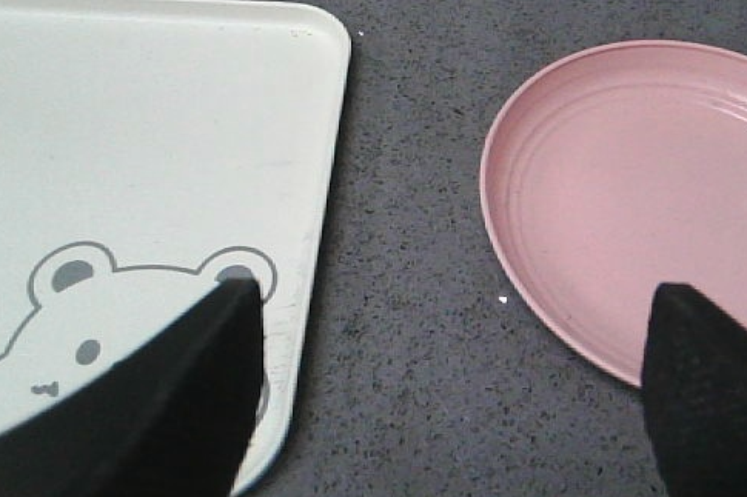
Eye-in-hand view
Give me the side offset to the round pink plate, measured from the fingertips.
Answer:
9.6 centimetres to the right
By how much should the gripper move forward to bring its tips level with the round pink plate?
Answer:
25.1 centimetres
